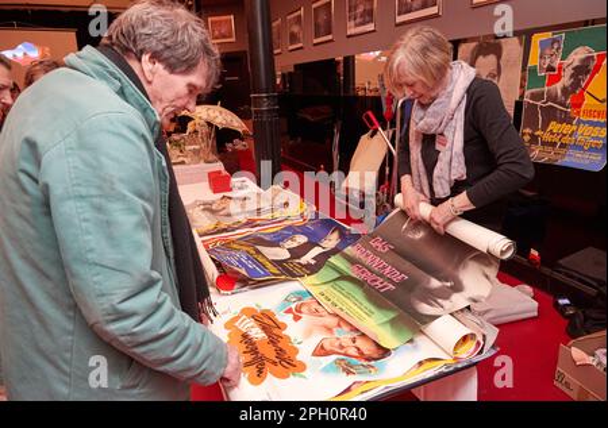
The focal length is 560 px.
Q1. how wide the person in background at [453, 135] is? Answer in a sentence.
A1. I'd say 0.38 meters.

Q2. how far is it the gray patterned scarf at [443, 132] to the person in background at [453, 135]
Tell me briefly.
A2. Roughly 0.03 meters.

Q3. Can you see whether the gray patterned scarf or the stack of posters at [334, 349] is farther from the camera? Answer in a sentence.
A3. The more distant is the gray patterned scarf.

